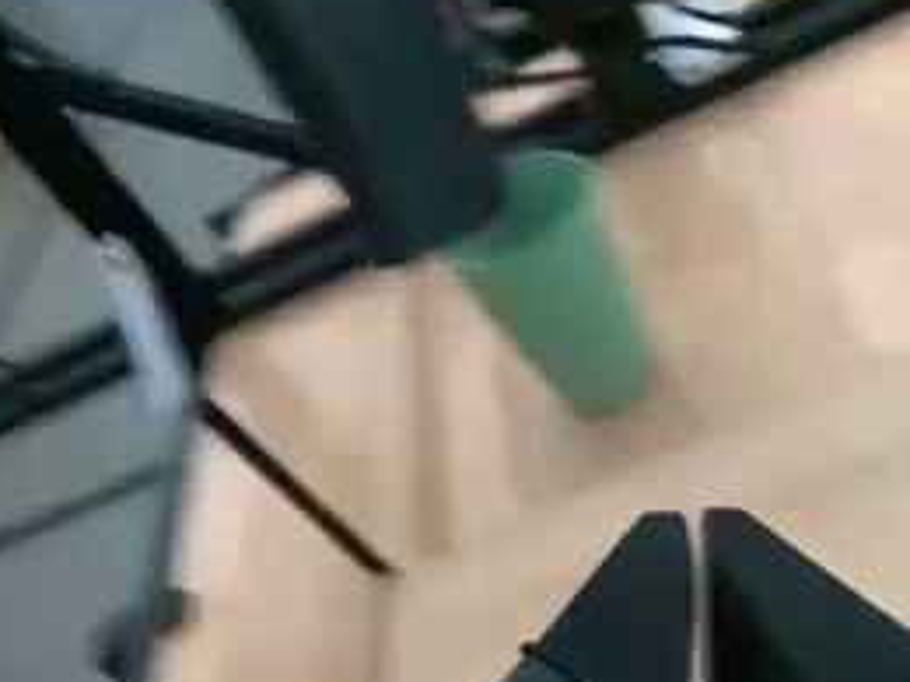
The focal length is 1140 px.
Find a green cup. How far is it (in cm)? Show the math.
Position in the image: (540, 267)
Endpoints: (484, 309), (620, 264)
Apparent size = sqrt((620 - 484)**2 + (309 - 264)**2) = 143 px
Actual size ~ 7.0 cm
Distance = focal length * actual size / apparent size = 1140 * 7.0 / 143 = 55.8 cm
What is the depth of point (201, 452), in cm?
74.6
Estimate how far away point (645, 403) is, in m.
0.597
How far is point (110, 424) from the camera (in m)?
2.591
